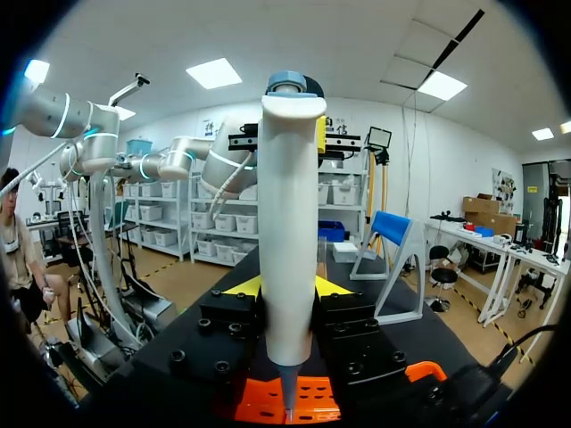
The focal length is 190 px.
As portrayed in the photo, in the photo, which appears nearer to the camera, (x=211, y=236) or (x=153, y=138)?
(x=211, y=236)

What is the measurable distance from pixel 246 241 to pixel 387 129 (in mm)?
2745

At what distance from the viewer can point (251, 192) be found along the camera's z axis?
2.317 m

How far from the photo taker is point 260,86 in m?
2.327

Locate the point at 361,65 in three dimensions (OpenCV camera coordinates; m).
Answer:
(0.853, -1.680, 1.624)

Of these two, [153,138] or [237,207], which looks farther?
[153,138]

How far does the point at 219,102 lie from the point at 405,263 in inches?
160.38

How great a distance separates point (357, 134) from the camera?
253.6 centimetres

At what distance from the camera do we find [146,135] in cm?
311.0

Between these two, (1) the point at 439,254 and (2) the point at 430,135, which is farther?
(2) the point at 430,135

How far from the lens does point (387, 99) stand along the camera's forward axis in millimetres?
2291

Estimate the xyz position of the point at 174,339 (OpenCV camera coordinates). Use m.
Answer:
(-0.253, 0.289, 0.280)

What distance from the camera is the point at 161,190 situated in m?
2.773

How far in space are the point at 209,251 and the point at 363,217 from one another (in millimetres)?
2238

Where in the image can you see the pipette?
(285,251)

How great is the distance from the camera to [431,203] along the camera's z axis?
7.950 ft

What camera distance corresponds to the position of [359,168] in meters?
2.067

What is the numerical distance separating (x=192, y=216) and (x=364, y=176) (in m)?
2.446
